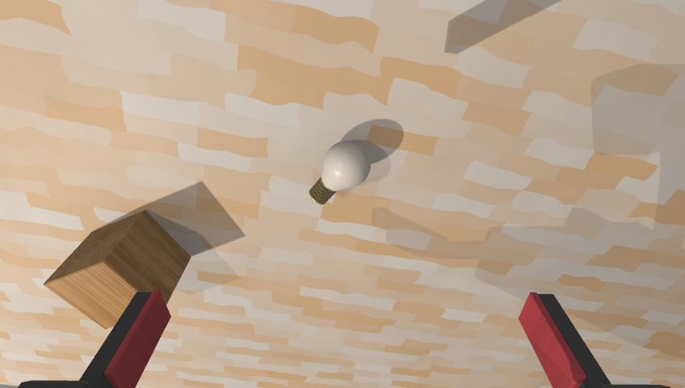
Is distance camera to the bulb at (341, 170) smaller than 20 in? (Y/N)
Y

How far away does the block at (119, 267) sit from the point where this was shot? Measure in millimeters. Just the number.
181

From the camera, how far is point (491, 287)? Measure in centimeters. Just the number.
25.1

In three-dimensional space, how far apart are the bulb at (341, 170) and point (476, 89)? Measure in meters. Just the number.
0.078

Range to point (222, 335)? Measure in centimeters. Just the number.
28.7

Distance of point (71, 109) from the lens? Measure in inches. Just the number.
6.9

